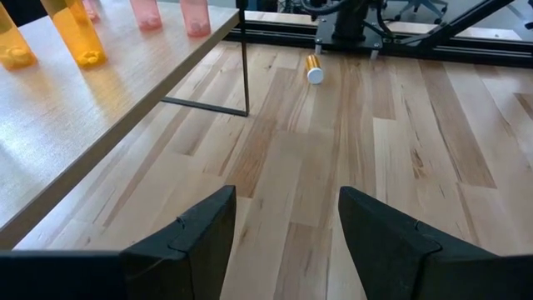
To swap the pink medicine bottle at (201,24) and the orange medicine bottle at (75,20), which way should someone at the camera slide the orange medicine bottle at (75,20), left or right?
Right
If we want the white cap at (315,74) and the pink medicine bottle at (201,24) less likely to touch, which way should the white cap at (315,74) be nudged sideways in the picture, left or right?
Right
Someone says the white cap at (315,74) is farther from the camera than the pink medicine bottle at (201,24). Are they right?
Yes
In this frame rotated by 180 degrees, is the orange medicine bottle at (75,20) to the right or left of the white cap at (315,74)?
Right
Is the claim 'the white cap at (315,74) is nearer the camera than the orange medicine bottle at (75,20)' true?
No
